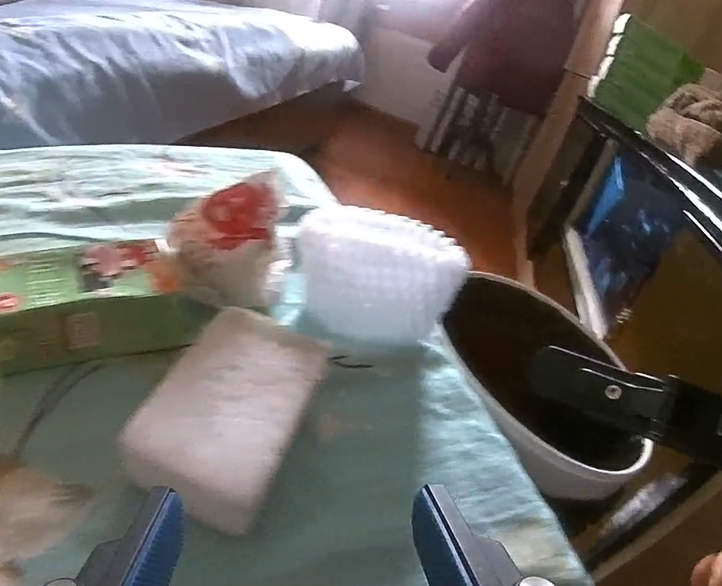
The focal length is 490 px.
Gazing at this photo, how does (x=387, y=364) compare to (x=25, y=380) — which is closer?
(x=25, y=380)

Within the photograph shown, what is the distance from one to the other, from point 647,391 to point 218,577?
15.8 centimetres

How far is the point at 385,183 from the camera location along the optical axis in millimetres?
1894

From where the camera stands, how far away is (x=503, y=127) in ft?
7.73

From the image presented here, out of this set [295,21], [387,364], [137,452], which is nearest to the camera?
[137,452]

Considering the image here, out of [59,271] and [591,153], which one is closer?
[59,271]

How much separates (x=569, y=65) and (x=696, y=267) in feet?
5.51

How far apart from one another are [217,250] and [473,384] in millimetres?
155

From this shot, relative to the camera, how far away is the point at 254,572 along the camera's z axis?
0.15m

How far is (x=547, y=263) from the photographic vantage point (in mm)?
1239

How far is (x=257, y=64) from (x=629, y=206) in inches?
33.53

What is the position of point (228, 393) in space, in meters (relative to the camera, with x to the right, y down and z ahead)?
(-0.046, 0.035, 0.166)

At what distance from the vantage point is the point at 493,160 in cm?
244.7

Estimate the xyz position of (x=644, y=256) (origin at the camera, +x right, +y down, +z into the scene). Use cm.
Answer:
(47.7, -7.8, 73.3)

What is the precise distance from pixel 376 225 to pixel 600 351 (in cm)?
26.3

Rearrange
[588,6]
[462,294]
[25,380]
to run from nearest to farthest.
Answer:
[25,380] < [462,294] < [588,6]

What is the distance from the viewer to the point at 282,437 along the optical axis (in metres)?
0.16

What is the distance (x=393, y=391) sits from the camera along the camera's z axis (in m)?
0.24

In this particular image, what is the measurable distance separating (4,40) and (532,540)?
28.74 inches

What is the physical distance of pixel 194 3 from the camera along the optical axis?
1.50 metres

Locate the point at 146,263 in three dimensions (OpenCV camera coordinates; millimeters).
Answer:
(-97, -16, 212)

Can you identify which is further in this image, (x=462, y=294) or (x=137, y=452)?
(x=462, y=294)

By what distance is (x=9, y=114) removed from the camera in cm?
44.2
